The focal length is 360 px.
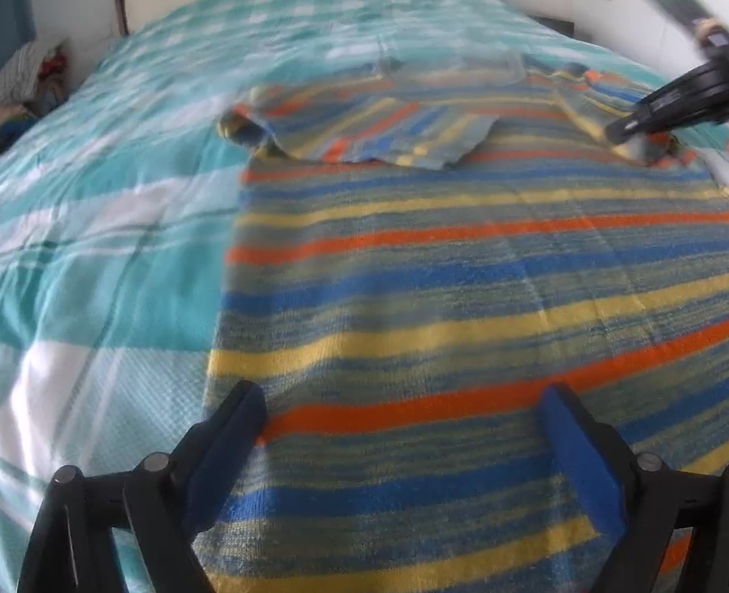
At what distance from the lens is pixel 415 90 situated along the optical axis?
301mm

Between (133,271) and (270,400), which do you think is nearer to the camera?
(270,400)

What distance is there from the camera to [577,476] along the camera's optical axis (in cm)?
7.4

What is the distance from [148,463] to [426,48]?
51.3 cm

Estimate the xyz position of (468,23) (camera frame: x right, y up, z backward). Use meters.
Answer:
(0.219, 0.617, -0.632)

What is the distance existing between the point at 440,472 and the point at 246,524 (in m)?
0.061

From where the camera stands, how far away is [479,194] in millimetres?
180

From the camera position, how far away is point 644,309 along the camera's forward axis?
118mm

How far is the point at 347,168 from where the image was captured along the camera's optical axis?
8.28 inches

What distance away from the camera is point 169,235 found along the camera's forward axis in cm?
19.7

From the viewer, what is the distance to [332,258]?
6.22 inches

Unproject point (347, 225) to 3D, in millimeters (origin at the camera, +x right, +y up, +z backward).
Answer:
(-9, 34, -172)

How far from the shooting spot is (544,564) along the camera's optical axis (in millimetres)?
72

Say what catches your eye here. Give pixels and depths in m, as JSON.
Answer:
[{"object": "striped knitted sweater", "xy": [492, 276], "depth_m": 0.140}]

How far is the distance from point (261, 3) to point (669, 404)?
155.8 centimetres

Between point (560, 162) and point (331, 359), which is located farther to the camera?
point (560, 162)

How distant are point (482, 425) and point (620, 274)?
0.311 feet
